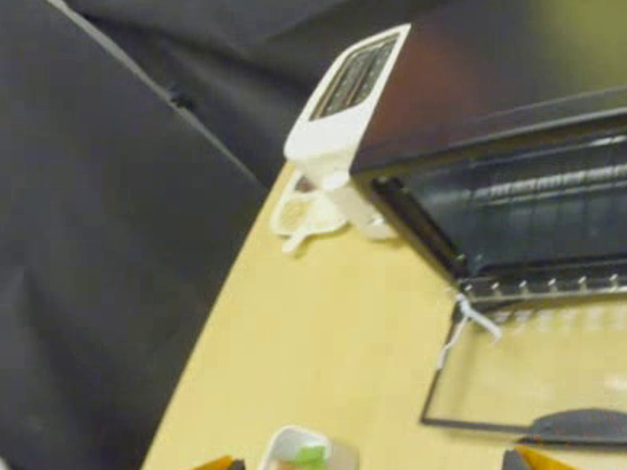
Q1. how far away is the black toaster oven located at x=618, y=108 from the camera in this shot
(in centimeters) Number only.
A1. 23.8

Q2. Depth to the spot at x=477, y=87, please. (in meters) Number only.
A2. 0.332

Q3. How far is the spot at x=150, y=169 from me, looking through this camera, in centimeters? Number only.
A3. 104.8

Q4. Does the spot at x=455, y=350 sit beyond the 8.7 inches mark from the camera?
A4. Yes.

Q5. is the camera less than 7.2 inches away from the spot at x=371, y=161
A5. No.

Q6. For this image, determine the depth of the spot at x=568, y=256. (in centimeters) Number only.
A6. 39.1

